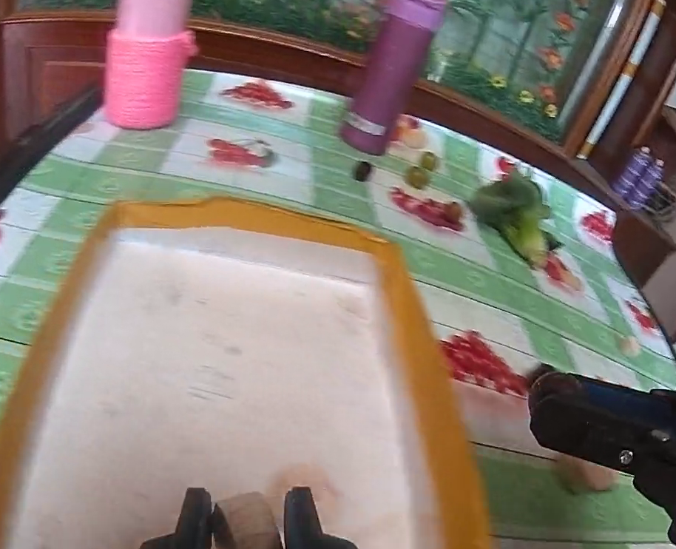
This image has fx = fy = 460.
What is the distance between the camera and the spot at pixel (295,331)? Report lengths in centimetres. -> 26.3 centimetres
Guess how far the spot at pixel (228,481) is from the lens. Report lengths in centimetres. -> 17.8 centimetres
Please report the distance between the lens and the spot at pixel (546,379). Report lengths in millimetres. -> 154 millimetres
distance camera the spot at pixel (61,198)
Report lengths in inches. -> 11.4 inches
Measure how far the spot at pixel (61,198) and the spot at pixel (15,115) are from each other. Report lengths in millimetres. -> 1195 millimetres
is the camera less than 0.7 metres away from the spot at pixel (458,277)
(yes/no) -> Yes
